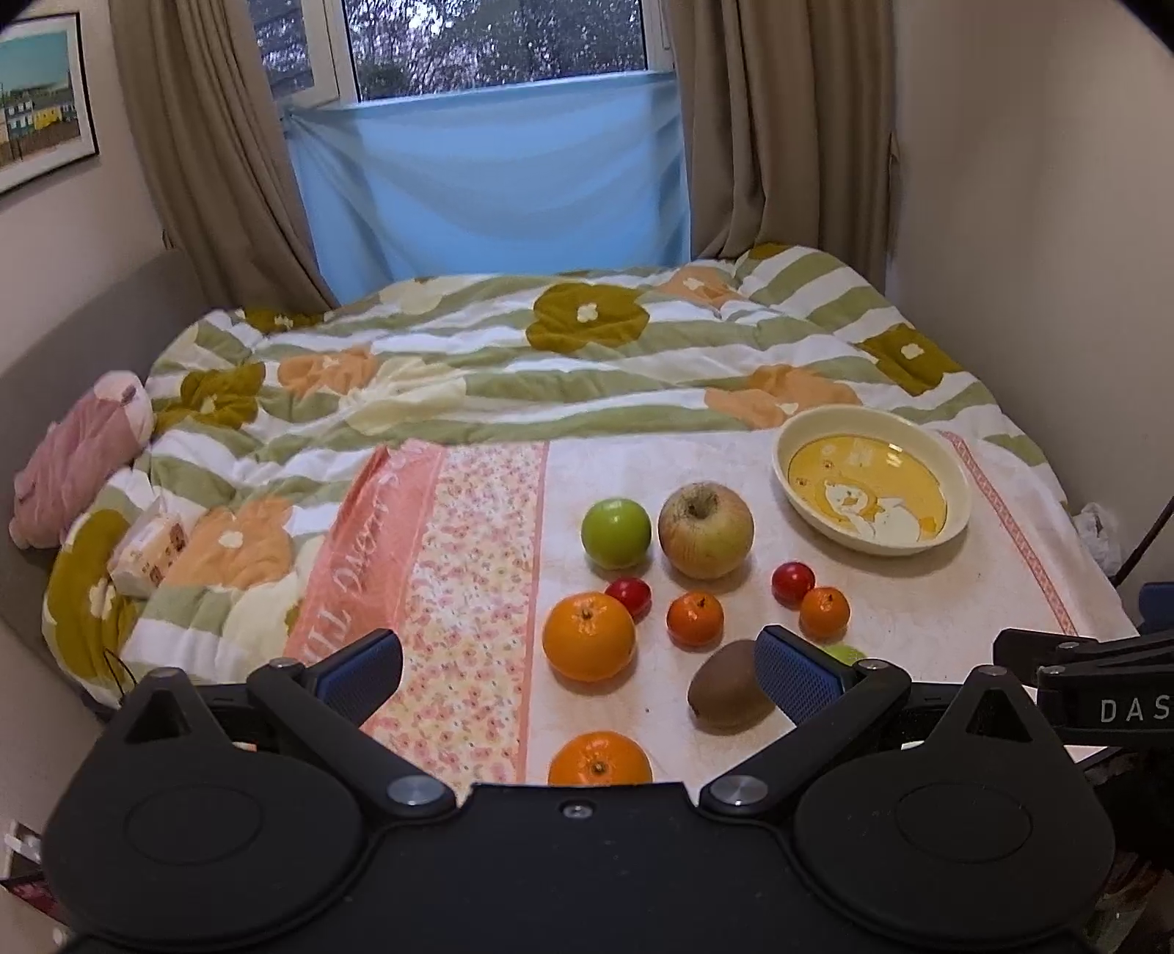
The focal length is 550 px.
What 3D move in camera directions (left/right, up/down, forward/back) takes the green apple near <617, 528> to the position of the large orange near <588, 634>? Answer in meters.
=> Left: 0.023 m, down: 0.066 m, back: 0.068 m.
Is the large orange near <588, 634> too wide to fit between gripper fingers that open to 0.1 m?
=> Nope.
Is a gripper opening of 0.02 m wide enough to fit around the green apple?
=> Nope.
